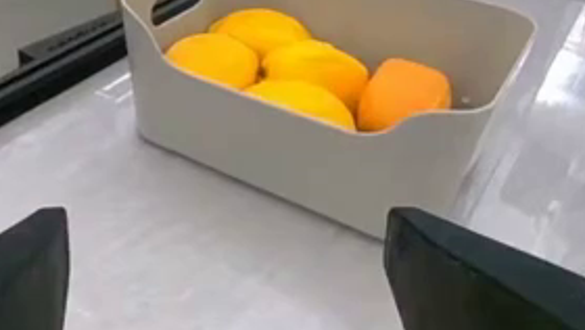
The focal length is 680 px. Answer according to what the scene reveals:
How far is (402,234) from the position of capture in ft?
0.348

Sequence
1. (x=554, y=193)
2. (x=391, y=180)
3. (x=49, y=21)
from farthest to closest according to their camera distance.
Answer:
(x=49, y=21), (x=554, y=193), (x=391, y=180)

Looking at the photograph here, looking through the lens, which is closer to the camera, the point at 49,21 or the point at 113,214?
the point at 113,214

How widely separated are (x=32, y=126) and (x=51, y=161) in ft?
0.128

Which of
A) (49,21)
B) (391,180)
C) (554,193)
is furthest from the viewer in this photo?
(49,21)

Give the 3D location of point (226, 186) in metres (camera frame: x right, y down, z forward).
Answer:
(-0.037, 0.012, 0.365)

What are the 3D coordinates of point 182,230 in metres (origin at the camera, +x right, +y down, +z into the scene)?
(-0.055, 0.032, 0.333)

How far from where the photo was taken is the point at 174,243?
0.326 m

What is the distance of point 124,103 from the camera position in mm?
417

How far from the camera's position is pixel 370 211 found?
0.335 m

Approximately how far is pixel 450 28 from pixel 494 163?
0.271 feet

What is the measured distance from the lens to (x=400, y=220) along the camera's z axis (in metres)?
0.107

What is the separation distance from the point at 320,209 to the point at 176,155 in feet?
0.294

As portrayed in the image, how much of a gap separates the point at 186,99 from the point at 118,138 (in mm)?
64

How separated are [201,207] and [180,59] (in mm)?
86

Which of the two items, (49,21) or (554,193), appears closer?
(554,193)

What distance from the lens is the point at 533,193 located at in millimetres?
401

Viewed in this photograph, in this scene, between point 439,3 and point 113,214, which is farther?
point 439,3

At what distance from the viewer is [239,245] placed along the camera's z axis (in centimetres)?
33.1

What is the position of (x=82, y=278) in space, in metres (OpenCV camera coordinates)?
(-0.095, 0.052, 0.297)

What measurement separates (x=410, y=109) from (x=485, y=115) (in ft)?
0.219

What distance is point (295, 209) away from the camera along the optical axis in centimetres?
35.8

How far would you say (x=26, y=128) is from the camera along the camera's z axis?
15.03 inches
